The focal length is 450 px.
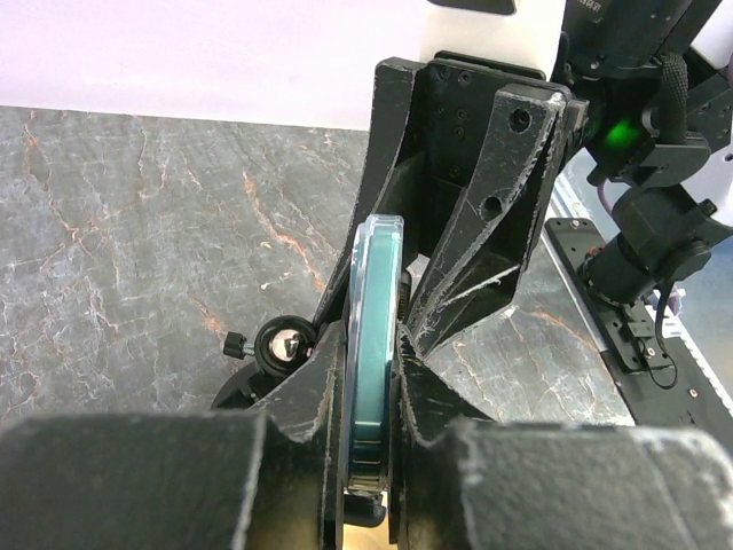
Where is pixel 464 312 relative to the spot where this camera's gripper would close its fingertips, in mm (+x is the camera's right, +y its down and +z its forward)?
(43, -2, 56)

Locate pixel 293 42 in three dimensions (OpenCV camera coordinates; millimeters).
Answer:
(-91, -268, 513)

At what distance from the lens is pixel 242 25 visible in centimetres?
48.7

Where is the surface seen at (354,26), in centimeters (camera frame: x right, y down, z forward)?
(-2.1, -28.7, 51.3)

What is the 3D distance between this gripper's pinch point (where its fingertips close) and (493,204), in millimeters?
71

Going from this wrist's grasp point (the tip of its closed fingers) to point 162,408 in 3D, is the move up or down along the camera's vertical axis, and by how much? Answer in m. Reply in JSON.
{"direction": "down", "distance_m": 0.077}

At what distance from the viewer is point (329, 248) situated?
447mm

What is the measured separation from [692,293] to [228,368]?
1.764 feet

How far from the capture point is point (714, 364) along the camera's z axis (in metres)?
0.480

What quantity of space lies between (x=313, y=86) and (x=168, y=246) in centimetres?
28.6

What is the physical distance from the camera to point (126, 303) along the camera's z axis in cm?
36.3

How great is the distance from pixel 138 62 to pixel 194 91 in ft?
0.210

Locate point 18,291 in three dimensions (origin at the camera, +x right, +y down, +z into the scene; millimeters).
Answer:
(-276, 12, 346)

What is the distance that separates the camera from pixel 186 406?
1.077 ft

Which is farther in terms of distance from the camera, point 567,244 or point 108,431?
point 567,244

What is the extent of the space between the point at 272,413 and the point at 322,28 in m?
0.528

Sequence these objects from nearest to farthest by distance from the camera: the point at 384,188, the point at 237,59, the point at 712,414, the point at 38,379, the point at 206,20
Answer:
the point at 384,188
the point at 38,379
the point at 712,414
the point at 206,20
the point at 237,59

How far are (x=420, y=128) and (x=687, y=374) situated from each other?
1.427 ft

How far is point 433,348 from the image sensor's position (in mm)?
195

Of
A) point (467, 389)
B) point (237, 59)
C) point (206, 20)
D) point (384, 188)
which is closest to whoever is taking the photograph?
point (384, 188)

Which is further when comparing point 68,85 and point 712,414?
point 68,85

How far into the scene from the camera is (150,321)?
359 millimetres

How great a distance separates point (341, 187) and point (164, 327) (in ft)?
0.789

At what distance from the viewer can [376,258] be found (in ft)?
0.394

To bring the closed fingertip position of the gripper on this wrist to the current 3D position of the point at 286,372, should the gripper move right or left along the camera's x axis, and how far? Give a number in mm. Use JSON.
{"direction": "left", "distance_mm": 32}

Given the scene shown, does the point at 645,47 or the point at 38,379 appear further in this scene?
the point at 38,379

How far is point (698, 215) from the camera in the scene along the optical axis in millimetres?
371
